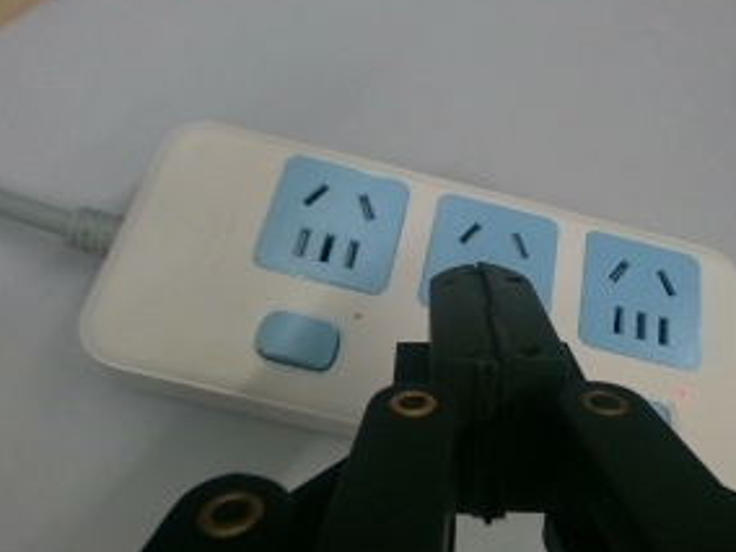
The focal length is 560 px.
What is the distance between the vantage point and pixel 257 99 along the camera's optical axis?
0.198m

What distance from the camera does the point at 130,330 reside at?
134 mm

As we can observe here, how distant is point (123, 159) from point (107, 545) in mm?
112

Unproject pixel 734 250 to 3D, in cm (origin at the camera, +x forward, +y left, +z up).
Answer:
(18.7, -13.0, 0.9)

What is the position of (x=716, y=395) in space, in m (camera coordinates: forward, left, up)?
(0.136, -0.089, -0.031)

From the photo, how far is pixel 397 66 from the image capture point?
208 millimetres

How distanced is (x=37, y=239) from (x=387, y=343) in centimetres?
11.0

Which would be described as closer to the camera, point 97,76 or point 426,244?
point 426,244

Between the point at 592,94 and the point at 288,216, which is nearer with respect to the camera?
the point at 288,216

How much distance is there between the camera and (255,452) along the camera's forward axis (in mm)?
153

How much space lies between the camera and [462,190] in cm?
15.4

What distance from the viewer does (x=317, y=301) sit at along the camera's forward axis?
0.139 meters

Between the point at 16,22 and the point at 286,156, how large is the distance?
0.122 m

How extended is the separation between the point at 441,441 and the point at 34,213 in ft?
0.458

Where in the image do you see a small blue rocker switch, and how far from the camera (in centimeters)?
[299, 340], 13.5 centimeters

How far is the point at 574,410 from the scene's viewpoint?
0.224ft

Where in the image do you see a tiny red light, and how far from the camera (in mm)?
(682, 392), 135 mm

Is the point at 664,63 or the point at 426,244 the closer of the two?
the point at 426,244

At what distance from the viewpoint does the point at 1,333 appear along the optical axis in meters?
0.161
